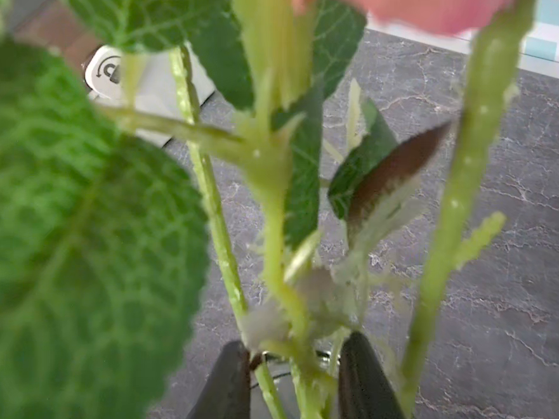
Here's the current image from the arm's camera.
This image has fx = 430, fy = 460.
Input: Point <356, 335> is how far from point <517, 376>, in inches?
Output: 11.1 in
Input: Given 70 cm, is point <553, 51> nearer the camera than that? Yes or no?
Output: yes
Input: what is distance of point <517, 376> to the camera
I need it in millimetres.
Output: 325 mm
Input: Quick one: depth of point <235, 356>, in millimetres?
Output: 96 mm
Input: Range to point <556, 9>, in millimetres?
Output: 389 mm
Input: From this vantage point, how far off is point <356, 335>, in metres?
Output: 0.102 m
